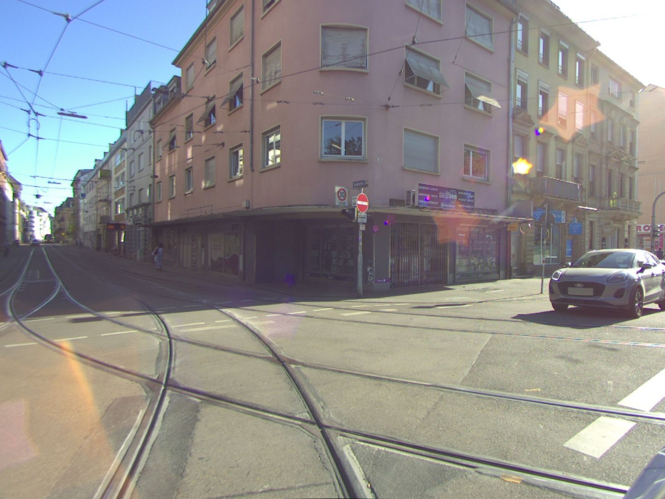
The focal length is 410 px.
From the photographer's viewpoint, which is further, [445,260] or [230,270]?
[230,270]

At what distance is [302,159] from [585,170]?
2062cm

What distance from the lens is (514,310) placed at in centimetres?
954

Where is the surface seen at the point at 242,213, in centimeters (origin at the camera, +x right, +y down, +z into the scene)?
(-397, -156, 1835)

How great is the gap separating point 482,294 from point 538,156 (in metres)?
12.7

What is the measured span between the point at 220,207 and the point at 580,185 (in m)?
20.6

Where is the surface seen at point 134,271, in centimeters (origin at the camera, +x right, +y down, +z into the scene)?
(-1075, 115, 2254)

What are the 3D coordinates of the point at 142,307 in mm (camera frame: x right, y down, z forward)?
(-4451, 1304, 9774)

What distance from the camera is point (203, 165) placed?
76.3 feet

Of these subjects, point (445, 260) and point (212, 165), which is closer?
point (445, 260)

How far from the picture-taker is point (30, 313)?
29.6 ft

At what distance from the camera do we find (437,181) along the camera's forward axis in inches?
594

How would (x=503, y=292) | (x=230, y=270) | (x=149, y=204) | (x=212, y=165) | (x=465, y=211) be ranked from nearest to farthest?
(x=503, y=292) → (x=465, y=211) → (x=230, y=270) → (x=212, y=165) → (x=149, y=204)

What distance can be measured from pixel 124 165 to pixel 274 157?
34597 mm

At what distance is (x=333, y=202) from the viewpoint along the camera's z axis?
13.5 metres

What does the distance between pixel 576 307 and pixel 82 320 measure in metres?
10.9

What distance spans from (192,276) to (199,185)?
6879 mm

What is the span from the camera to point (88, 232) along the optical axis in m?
74.3

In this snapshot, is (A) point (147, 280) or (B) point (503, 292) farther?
(A) point (147, 280)

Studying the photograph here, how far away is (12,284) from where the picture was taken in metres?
15.3

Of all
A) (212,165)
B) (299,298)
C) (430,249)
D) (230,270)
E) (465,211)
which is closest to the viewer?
(299,298)

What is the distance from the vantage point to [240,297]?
11.5 m

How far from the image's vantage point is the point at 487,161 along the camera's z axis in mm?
19812
